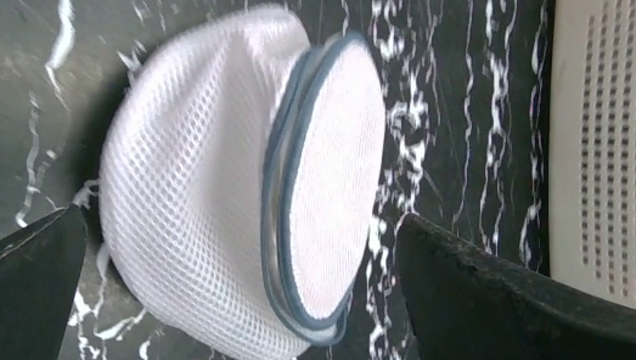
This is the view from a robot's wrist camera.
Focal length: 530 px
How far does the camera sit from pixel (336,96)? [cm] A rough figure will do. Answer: 28 centimetres
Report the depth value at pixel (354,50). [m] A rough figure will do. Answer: 0.28 metres
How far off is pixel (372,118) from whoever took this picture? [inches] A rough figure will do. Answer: 13 inches
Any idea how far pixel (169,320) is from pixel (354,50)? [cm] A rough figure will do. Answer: 17 centimetres
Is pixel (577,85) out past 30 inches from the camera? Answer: no
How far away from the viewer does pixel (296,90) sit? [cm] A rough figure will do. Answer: 23 centimetres
